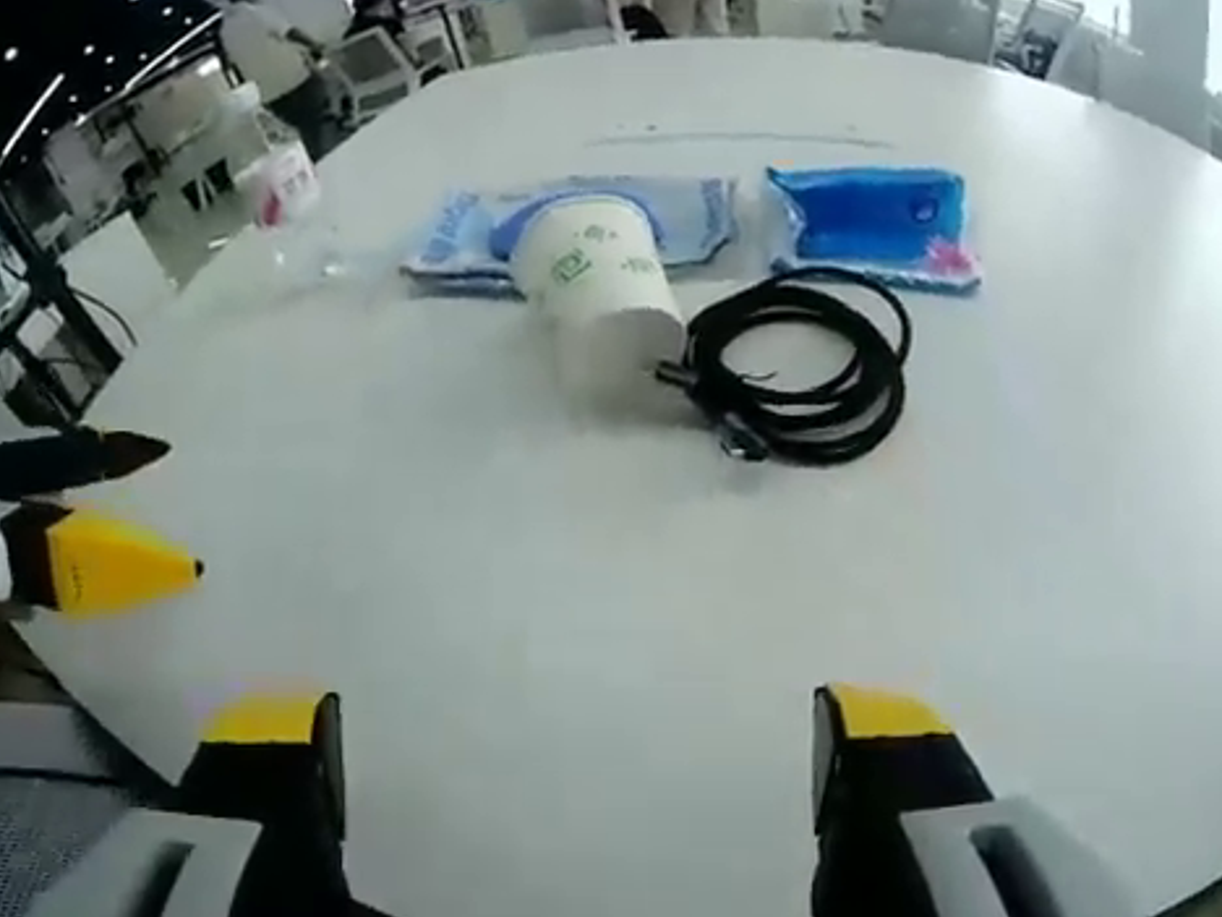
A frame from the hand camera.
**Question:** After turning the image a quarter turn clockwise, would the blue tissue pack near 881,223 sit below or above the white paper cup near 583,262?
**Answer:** Below.

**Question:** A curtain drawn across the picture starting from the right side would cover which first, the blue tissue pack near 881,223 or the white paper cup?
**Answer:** The blue tissue pack.

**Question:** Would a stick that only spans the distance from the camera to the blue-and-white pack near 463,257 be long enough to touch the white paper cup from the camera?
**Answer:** Yes.

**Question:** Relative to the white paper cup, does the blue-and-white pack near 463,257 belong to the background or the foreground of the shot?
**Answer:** The background.

